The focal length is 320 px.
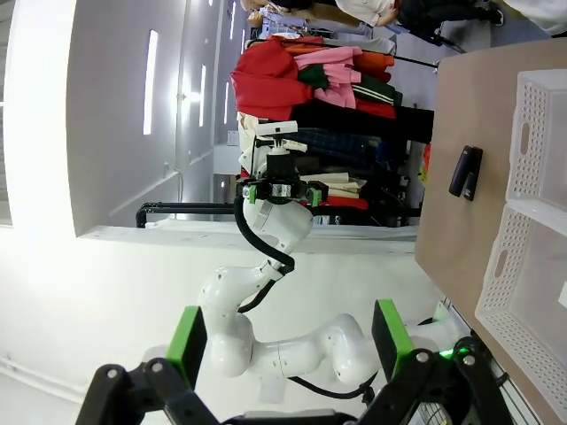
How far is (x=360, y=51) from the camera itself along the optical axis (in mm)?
1570

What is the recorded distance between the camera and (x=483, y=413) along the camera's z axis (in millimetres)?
69

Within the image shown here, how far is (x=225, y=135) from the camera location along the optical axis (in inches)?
236.51

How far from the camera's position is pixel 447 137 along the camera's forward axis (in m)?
0.74

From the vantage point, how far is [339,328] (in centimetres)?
84.7

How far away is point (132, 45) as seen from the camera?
7.499ft

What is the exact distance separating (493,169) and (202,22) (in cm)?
496.9

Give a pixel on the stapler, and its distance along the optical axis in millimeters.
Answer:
(467, 173), 607 millimeters

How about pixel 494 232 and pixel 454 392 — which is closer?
pixel 454 392

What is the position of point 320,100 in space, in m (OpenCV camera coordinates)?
(0.192, -0.637, 1.677)

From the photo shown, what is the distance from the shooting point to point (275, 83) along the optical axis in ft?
5.23

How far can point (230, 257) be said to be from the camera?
1834mm

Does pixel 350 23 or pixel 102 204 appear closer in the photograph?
pixel 102 204

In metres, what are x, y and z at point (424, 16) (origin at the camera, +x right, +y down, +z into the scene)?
(0.779, -1.120, 1.430)

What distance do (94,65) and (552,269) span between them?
2.51 metres

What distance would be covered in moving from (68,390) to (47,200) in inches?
76.28

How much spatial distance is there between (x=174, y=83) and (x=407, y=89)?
8.842 feet

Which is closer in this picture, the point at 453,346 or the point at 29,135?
the point at 453,346
